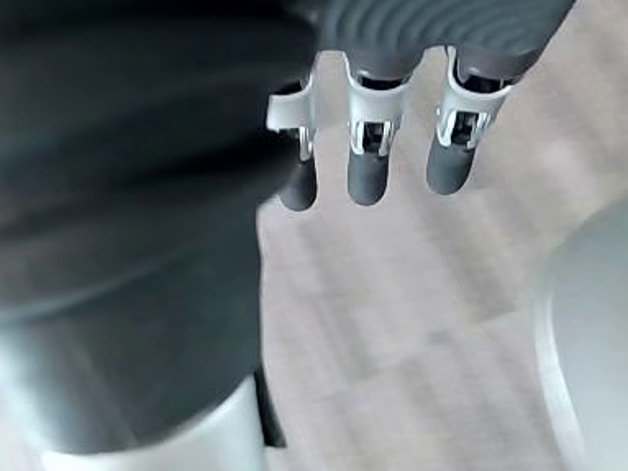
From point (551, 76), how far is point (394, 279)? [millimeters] 308mm
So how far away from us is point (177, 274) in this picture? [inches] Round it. 2in
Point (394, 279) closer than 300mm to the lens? No
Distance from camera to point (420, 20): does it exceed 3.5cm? Yes
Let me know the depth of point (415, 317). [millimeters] 633mm
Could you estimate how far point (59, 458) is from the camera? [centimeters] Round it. 6cm
